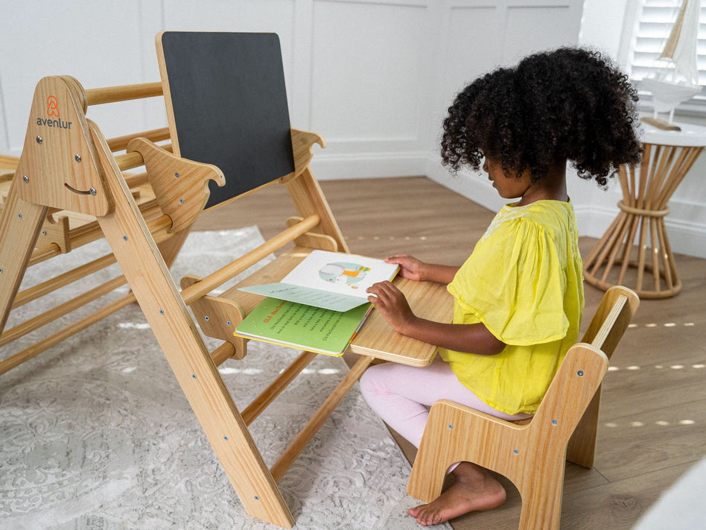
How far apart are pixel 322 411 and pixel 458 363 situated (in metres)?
0.42

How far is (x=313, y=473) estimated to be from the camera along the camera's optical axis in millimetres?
1286

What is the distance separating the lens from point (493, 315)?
97 cm

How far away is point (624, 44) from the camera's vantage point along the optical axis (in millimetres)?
2707

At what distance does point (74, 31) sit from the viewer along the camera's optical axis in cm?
293

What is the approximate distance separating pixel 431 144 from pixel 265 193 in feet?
4.10

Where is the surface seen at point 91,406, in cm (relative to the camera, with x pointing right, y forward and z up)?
(-67, 146, -36)

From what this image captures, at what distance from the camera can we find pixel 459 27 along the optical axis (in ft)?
11.4

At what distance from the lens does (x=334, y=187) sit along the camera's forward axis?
140 inches

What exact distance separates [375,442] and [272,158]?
724 mm

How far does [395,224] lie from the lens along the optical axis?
2958 millimetres

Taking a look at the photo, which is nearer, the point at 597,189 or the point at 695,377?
the point at 695,377

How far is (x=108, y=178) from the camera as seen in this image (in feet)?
3.33

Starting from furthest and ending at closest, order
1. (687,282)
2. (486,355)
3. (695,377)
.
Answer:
(687,282), (695,377), (486,355)

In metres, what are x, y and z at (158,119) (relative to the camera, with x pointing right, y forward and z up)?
(-1.10, 3.23, 0.82)

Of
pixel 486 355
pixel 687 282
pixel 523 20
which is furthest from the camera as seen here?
pixel 523 20

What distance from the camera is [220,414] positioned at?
1079 millimetres

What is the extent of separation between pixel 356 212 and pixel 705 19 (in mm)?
1802

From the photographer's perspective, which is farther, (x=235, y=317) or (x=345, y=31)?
(x=345, y=31)

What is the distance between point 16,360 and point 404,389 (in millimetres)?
1042

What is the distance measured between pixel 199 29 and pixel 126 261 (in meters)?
2.53

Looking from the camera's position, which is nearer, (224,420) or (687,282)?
(224,420)

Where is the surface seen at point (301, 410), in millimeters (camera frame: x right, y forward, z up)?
(-134, 1503, -380)
